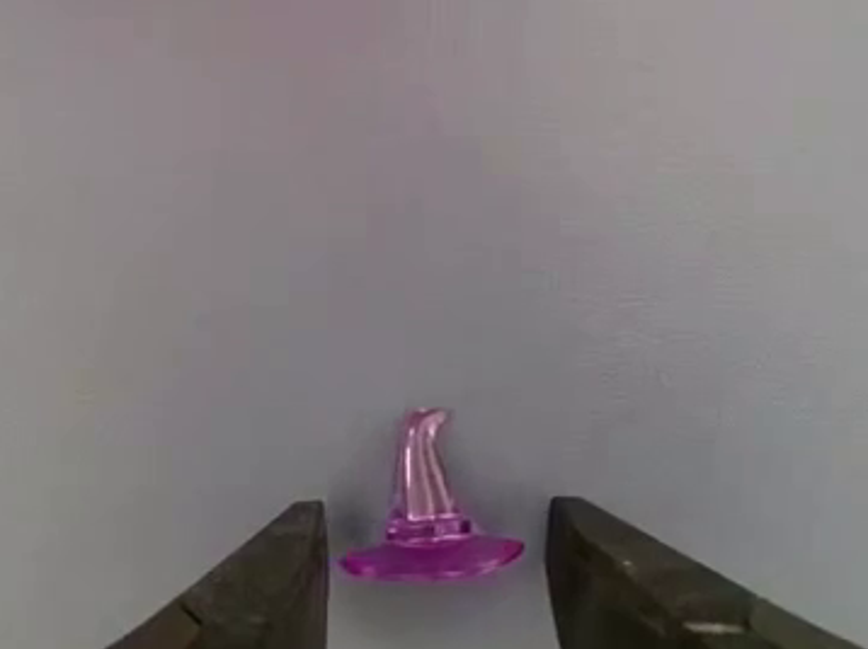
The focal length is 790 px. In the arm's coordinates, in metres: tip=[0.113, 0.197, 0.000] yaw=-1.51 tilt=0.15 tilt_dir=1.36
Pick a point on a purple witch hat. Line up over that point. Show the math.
Purple witch hat: at (432, 519)
Spot straight below the gripper: (437, 546)
Gap right in the picture ≈ -0.001 m
Gap up in the picture ≈ 0.004 m
Picture right, in the arm's axes = (cos(yaw), sin(yaw)) = (cos(-1.51), sin(-1.51)) = (0.061, -0.998)
Picture up, in the arm's axes = (-sin(yaw), cos(yaw)) = (0.998, 0.061)
Move = gap right × picture right + gap up × picture up = -0.001 × (0.061, -0.998) + 0.004 × (0.998, 0.061) = (0.004, 0.001) m
Target = tip + move = (0.113, 0.197) + (0.004, 0.001) = (0.117, 0.198) m
Distance to move = √(0.004² + 0.001²) = 0.004 m
Lined up before the move (within 0.02 m)? 0.004 < 0.02, so yes
